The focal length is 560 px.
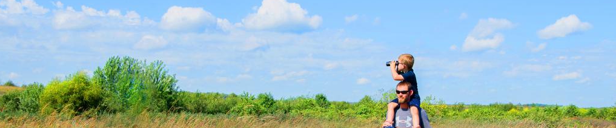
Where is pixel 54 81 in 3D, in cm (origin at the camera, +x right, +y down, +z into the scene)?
(-886, 62, 1956)

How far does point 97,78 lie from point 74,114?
322 cm

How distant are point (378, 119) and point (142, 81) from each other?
9084mm

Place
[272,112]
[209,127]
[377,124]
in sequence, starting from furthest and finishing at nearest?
[272,112]
[377,124]
[209,127]

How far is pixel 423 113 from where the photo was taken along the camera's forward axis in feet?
17.1

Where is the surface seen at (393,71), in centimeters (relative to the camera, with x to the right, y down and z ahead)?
(83, 8, 540)

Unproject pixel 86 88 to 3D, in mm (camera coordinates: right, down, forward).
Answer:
(-7638, 836, 19260)

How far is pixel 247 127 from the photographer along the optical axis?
38.3ft

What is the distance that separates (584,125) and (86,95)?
1700 centimetres

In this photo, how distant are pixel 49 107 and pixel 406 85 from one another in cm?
1680

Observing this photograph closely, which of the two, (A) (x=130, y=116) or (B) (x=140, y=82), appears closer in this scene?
(A) (x=130, y=116)

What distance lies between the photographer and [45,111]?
1763 centimetres

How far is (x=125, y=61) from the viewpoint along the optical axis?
21.2 m

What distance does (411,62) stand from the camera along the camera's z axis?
17.5 ft

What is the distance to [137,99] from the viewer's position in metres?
20.1

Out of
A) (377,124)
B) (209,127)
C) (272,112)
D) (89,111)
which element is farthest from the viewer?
(272,112)

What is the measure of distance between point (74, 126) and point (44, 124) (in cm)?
191

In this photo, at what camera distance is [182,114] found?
13.0 meters

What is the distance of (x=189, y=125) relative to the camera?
11.2 metres

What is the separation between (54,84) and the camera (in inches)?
760

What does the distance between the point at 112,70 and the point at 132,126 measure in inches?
389

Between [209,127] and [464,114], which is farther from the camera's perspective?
[464,114]

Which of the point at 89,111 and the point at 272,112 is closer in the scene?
the point at 89,111
